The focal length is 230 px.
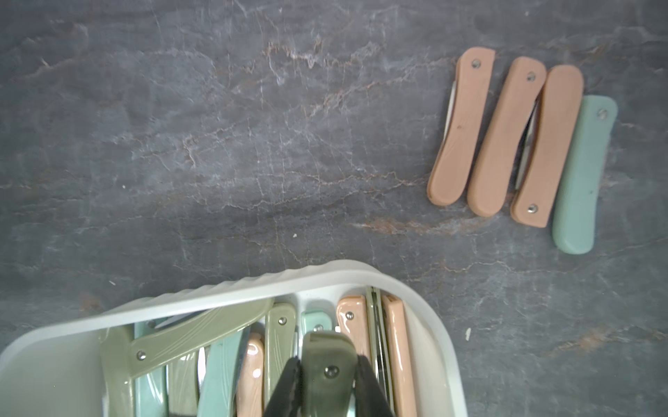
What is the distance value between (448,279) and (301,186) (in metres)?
0.125

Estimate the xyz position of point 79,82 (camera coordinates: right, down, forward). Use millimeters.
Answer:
(-191, -90, 179)

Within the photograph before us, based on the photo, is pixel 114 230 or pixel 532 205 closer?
pixel 532 205

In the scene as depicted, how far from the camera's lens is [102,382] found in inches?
6.67

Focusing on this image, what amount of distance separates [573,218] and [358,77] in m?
0.172

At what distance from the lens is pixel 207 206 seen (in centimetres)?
17.8

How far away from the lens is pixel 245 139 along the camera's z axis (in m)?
0.175

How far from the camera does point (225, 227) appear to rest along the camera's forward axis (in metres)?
0.178

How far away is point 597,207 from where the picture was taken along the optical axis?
0.164m

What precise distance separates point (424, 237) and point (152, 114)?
0.222m

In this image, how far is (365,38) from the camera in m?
0.167

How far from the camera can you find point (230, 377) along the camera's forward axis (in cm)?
15.8

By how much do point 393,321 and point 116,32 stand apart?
28.0 cm

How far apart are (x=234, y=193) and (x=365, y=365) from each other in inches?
5.53

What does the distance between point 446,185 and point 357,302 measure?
0.096 metres

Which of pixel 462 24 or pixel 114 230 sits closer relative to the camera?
pixel 462 24

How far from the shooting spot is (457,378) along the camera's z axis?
0.352 feet

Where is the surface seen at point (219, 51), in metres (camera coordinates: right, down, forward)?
(-0.079, -0.108, 0.173)

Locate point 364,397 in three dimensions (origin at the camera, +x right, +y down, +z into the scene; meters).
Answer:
(0.011, 0.052, 0.068)

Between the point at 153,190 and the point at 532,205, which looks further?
the point at 153,190

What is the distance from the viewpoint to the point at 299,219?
17.5 cm
